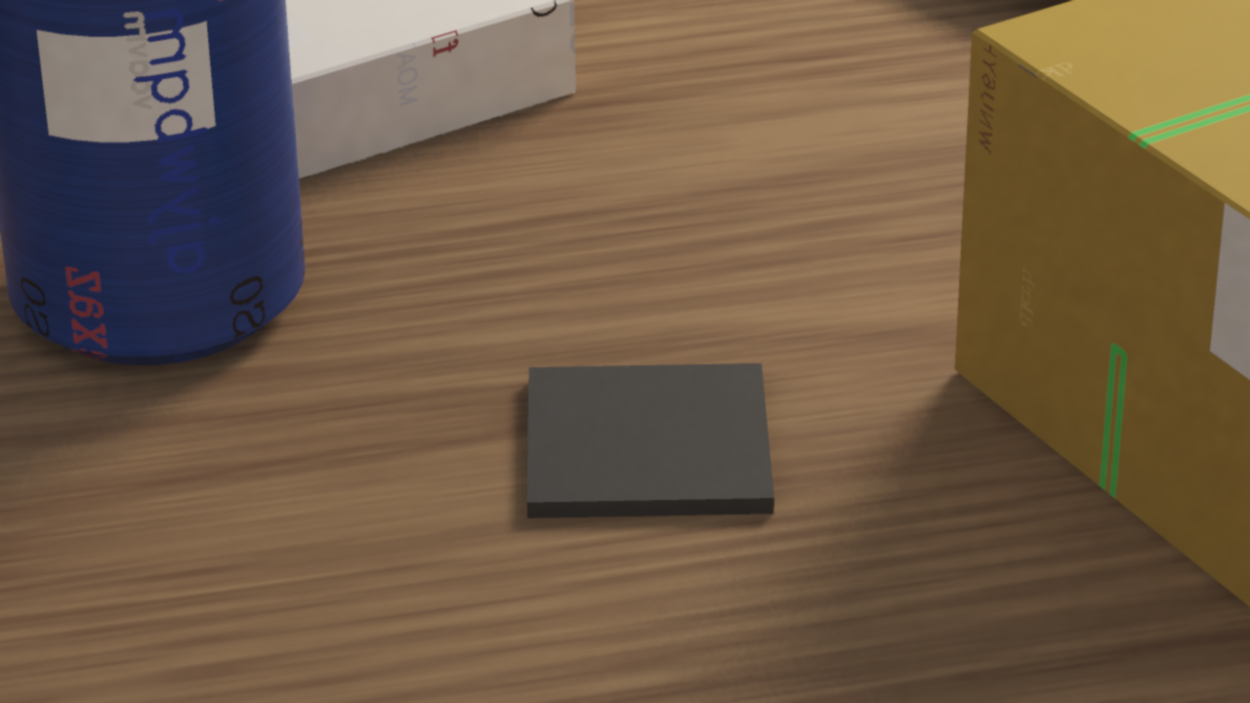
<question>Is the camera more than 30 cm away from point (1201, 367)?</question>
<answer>Yep</answer>
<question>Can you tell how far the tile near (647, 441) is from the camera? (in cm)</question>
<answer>66.6 cm</answer>
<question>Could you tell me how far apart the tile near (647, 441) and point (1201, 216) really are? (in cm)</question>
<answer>12.4 cm</answer>
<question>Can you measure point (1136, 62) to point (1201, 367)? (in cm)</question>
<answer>6.2 cm</answer>
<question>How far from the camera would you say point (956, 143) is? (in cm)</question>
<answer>77.3 cm</answer>
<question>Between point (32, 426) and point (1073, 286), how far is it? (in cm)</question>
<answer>20.9 cm</answer>
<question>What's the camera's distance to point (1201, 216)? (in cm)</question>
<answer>60.2 cm</answer>
